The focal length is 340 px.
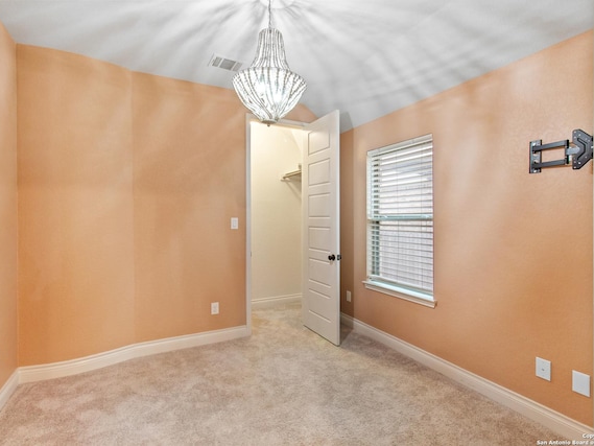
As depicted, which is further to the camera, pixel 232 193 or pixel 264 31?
pixel 232 193

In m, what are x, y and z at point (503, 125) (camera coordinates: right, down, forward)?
(1.33, -0.63, 2.18)

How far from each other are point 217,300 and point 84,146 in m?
1.75

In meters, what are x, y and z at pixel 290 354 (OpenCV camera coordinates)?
(-0.06, 1.16, 2.97)

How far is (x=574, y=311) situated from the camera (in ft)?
6.15

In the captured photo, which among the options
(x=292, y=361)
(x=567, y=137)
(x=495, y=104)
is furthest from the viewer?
(x=292, y=361)

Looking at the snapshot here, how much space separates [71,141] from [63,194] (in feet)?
1.37

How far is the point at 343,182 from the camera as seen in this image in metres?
3.76

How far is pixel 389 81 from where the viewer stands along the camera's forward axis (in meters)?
2.79

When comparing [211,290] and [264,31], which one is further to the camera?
[211,290]

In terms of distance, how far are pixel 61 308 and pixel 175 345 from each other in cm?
98

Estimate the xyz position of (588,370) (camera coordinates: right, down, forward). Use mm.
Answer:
(1566, 792, 1833)

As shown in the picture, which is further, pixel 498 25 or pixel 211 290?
pixel 211 290

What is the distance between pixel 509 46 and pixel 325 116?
1.59 meters

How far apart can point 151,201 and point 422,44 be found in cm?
246

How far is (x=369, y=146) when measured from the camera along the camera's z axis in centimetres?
337

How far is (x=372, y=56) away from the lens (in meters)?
2.61

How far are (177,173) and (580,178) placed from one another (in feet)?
9.52

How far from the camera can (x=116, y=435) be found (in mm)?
1897

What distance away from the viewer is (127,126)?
2.83 m

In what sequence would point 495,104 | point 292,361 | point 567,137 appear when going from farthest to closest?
1. point 292,361
2. point 495,104
3. point 567,137

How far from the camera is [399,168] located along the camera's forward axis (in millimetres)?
3078

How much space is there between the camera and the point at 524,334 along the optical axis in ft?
6.91
